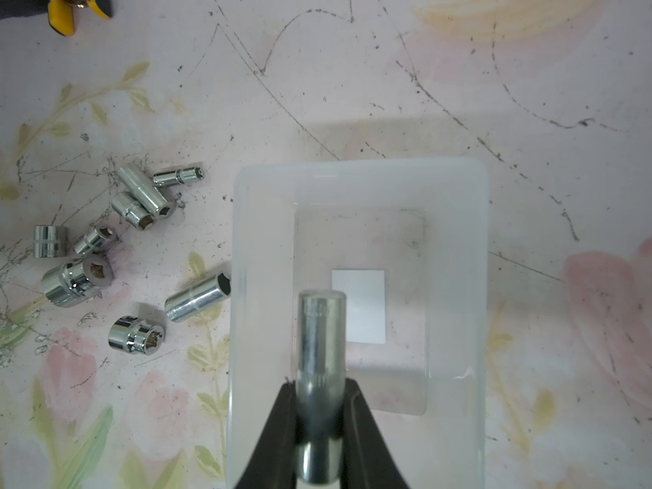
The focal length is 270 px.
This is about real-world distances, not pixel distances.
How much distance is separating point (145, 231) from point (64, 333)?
0.393ft

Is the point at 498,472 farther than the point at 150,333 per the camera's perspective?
No

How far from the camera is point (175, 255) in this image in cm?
21.5

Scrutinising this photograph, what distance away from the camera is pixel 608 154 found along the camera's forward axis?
0.167m

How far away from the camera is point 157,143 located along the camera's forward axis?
21.8 cm

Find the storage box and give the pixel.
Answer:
(355, 173)

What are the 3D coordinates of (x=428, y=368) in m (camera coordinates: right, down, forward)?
(0.065, 0.074, 0.180)

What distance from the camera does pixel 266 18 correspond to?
0.666 ft

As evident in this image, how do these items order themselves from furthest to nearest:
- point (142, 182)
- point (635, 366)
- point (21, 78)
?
point (21, 78) > point (142, 182) > point (635, 366)

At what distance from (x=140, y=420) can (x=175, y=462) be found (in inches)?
1.65

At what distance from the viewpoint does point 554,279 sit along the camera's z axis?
17.1cm

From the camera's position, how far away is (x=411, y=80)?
186 millimetres

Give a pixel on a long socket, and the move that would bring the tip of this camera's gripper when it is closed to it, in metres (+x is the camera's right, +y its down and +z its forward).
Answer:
[197, 302], offset (-0.091, -0.009, 0.101)

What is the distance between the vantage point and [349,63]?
0.193m

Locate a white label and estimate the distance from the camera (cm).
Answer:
(357, 304), 18.8 cm

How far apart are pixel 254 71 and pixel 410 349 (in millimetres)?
217

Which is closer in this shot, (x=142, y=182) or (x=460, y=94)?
(x=460, y=94)

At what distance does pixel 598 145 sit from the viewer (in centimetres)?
16.8

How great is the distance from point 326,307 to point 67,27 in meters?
0.332

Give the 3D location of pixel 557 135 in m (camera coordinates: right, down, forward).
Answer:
(0.141, -0.062, 0.172)
